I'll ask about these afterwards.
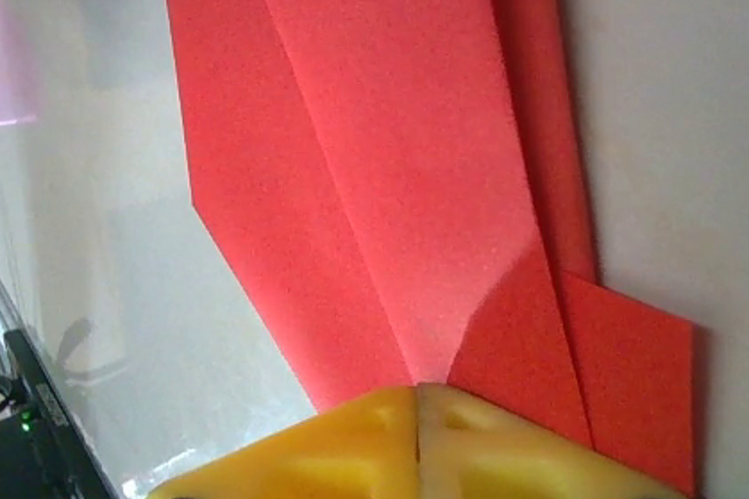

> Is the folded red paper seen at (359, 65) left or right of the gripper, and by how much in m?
left 0.007 meters
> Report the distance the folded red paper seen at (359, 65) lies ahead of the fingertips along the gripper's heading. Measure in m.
0.012 meters
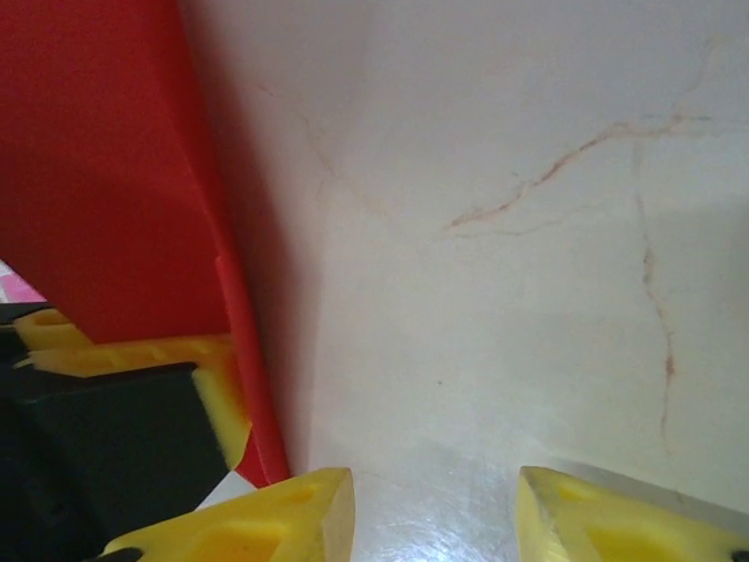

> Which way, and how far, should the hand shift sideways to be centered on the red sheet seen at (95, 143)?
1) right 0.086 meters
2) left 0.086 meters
2
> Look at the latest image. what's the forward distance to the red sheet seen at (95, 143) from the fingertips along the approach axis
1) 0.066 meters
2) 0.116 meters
1
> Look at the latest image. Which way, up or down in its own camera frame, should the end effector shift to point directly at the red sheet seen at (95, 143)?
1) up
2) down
1
